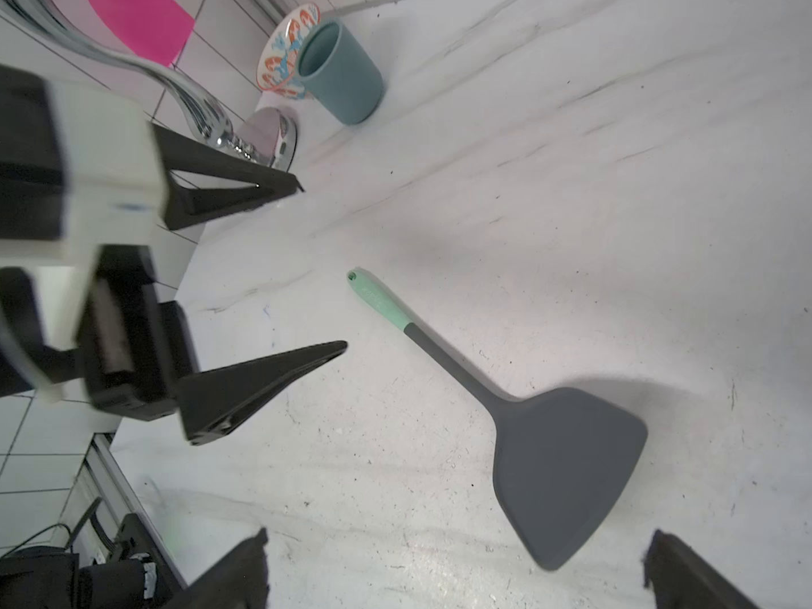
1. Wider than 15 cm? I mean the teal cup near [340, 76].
nope
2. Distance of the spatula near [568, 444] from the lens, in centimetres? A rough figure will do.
25 cm
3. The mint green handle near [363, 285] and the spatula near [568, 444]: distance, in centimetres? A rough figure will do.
25 cm
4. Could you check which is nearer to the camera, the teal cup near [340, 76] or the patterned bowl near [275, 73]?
the teal cup
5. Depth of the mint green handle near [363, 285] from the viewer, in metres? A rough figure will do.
0.39 m
